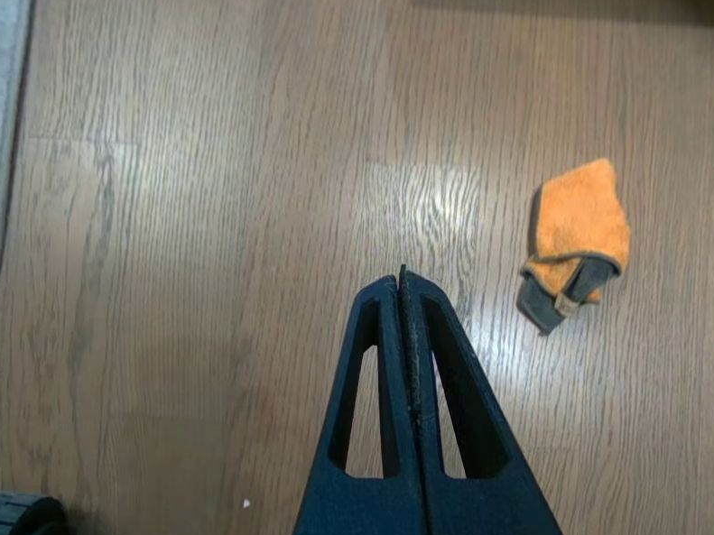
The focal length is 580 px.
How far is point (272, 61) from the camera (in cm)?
63.8
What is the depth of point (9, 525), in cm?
50.3
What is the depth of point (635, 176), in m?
0.63
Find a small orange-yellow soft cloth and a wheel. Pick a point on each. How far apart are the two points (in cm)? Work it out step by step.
Small orange-yellow soft cloth: at (580, 231), depth: about 58.4 cm
Wheel: at (11, 520), depth: about 50.8 cm
Gap across the image: about 59.6 cm
Depth gap = 58.4 - 50.8 = 7.6 cm
Straight-line distance = sqrt(gap across the image^2 + depth gap^2) = sqrt(59.6^2 + 7.6^2) = 60.1 cm
